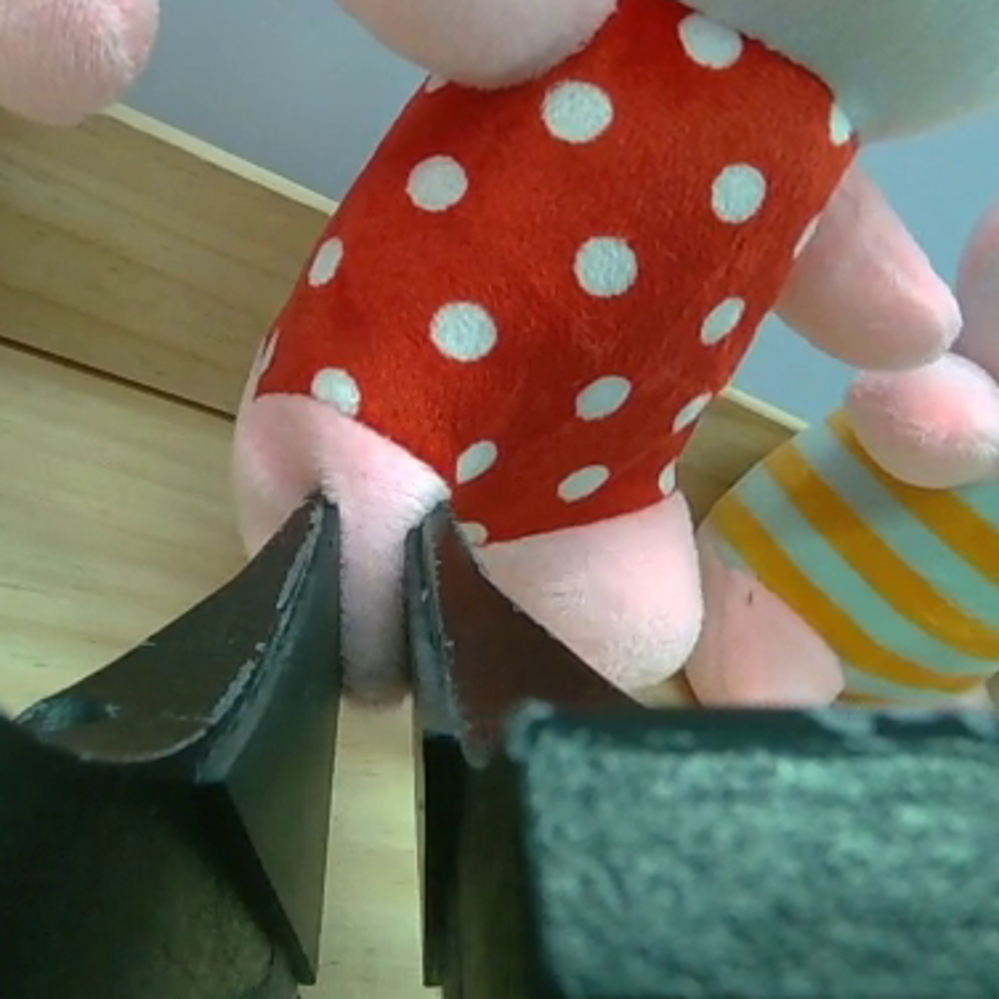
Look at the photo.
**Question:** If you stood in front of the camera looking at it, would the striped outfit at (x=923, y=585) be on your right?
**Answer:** No.

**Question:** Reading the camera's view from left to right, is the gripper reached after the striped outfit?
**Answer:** No.

